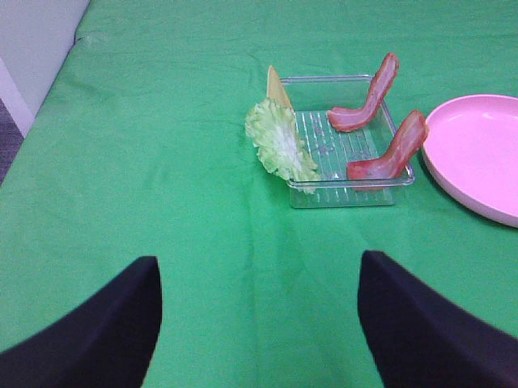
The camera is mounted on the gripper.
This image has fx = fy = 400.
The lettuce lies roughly 31.2 cm from the fingertips.
